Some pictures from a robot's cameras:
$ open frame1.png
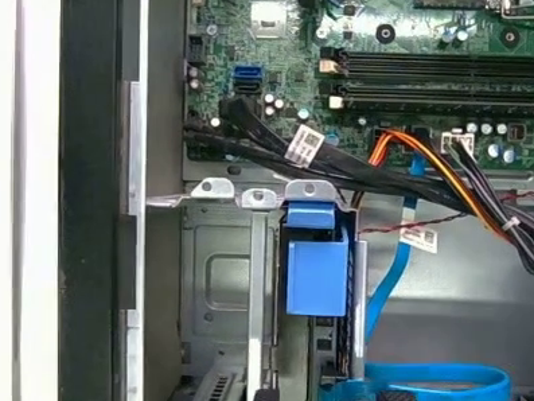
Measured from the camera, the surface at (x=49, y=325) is 0.367 metres away.
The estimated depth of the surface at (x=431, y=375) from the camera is 0.225 metres.
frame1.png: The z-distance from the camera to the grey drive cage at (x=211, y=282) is 0.354 metres.
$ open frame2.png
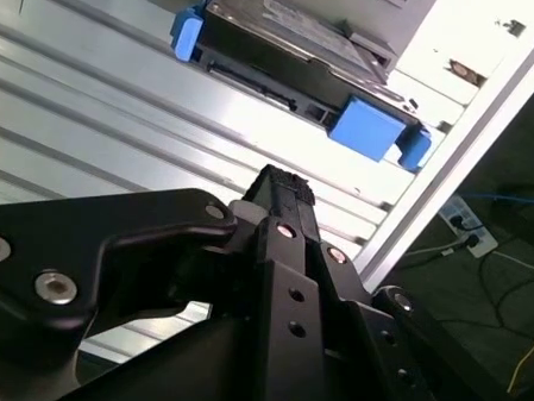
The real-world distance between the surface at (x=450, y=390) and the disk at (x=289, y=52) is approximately 0.138 metres.
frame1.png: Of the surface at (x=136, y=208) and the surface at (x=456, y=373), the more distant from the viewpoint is the surface at (x=456, y=373).
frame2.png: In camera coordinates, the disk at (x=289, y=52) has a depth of 0.191 metres.
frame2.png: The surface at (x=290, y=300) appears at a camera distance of 0.093 metres.
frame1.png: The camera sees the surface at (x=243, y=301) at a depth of 0.352 metres.
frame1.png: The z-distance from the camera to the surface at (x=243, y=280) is 0.352 metres.
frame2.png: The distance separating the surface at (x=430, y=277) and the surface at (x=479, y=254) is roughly 0.163 metres.
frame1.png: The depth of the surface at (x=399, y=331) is 0.350 metres.
